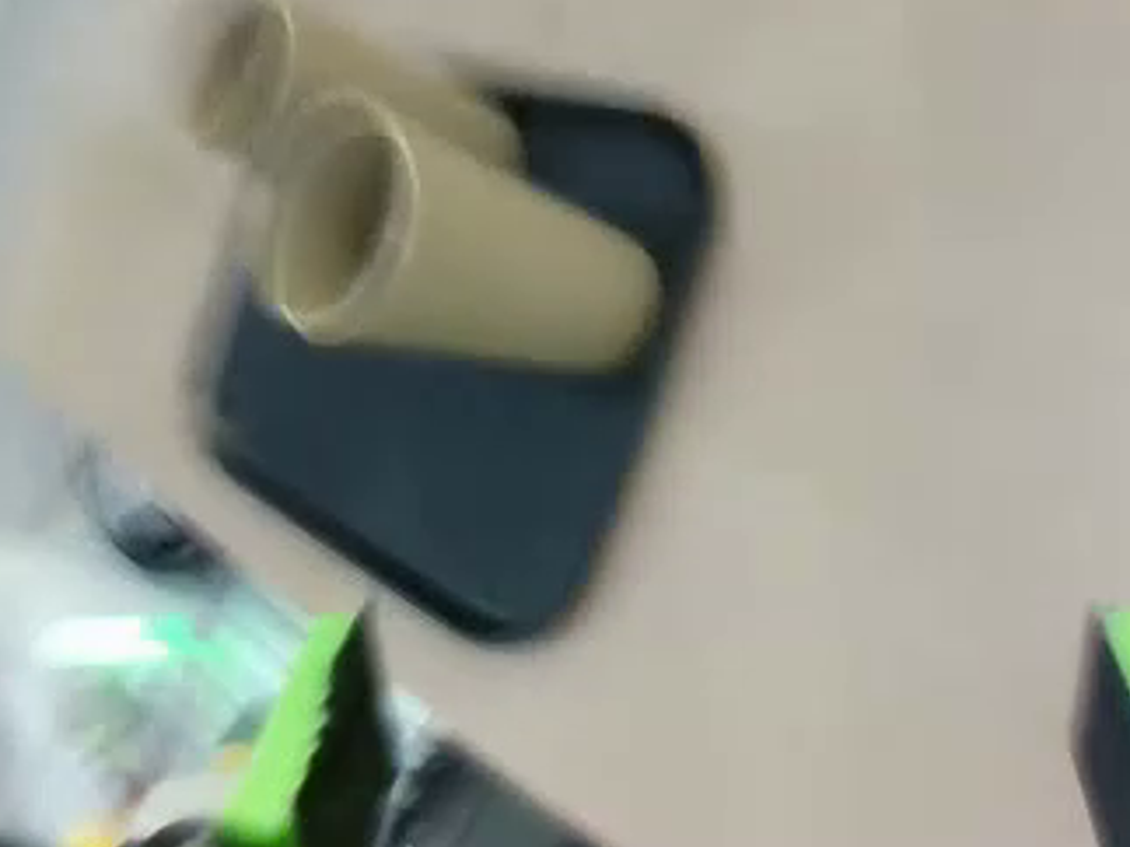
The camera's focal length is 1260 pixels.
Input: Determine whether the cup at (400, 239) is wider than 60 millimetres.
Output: Yes
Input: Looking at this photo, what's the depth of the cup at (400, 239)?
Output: ~43.3 centimetres
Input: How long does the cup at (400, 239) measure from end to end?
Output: ~16.5 centimetres
